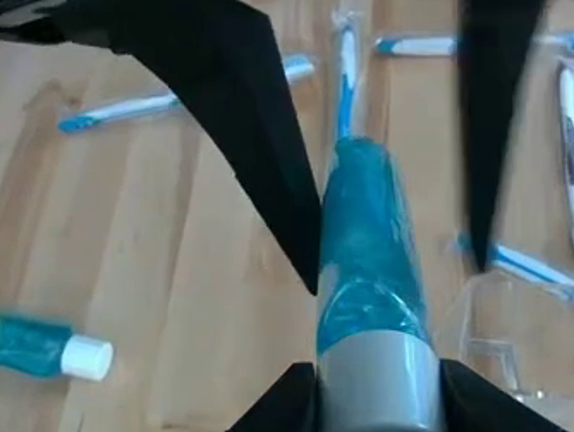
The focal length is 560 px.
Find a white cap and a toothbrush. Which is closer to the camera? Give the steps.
White cap: at (86, 353), depth ≈ 30.6 cm
Toothbrush: at (155, 104), depth ≈ 39.5 cm
Comparison: 30.6 < 39.5
Closer: white cap
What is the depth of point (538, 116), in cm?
42.3
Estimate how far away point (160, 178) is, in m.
0.378
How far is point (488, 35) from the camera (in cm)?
10.5
